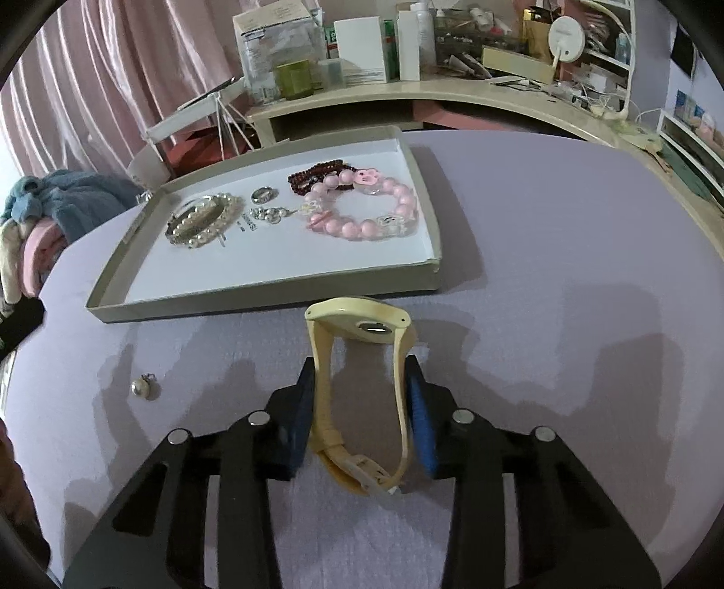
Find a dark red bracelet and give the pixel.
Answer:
[312, 177]

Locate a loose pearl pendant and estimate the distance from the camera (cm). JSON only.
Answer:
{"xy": [144, 388], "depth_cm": 13.4}

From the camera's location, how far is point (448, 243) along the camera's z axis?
175 mm

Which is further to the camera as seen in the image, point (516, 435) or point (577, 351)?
point (577, 351)

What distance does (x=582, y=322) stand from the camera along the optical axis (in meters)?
0.13

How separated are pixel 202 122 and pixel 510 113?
0.94 metres

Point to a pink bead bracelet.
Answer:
[366, 212]

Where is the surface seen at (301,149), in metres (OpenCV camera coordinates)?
(-0.063, -0.152, 0.259)

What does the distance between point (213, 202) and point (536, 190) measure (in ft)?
1.01

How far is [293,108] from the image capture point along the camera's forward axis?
19.34 inches

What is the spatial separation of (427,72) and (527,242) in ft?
2.42

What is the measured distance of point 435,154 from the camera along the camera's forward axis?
250 millimetres

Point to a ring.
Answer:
(262, 194)

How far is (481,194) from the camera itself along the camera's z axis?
203 millimetres

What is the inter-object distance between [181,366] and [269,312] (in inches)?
2.77

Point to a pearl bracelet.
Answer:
(198, 222)

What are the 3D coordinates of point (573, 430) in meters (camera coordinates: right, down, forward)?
(0.103, 0.066, 0.095)

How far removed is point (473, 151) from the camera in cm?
24.8

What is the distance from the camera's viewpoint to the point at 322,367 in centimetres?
11.4

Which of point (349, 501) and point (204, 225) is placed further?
point (204, 225)

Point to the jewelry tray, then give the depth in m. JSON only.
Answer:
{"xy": [271, 298], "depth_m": 0.152}

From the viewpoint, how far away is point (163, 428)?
0.12m

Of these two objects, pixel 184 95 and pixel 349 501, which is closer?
pixel 349 501
